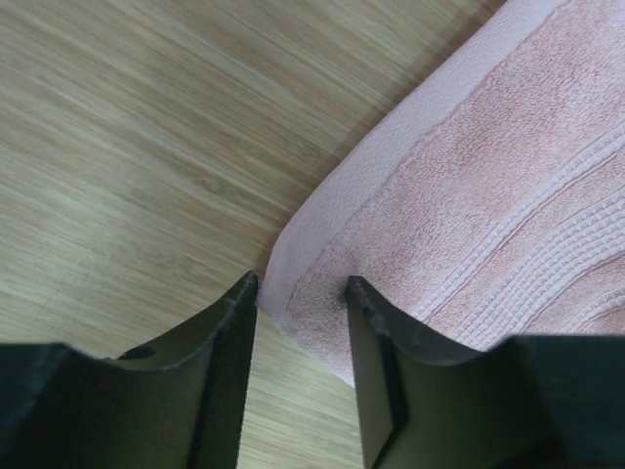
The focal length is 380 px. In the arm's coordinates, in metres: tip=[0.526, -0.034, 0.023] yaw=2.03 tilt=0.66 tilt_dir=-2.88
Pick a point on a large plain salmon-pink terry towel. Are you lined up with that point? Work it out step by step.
Large plain salmon-pink terry towel: at (476, 205)
Going straight down, the gripper lands at: (303, 280)
Offset right in the picture ≈ 0.069 m
Offset up in the picture ≈ 0.028 m
Picture right, in the arm's axes = (cos(yaw), sin(yaw)) = (cos(2.03), sin(2.03)) = (-0.443, 0.896)
Picture up, in the arm's axes = (-sin(yaw), cos(yaw)) = (-0.896, -0.443)
Move = offset right * picture right + offset up * picture up = 0.069 * (-0.443, 0.896) + 0.028 * (-0.896, -0.443) = (-0.056, 0.049) m
Target = tip + move = (0.526, -0.034) + (-0.056, 0.049) = (0.470, 0.015) m
Distance to move = sqrt((-0.056)^2 + 0.049^2) = 0.074 m
Lined up (within 0.02 m)? 0.074 >= 0.02, so no
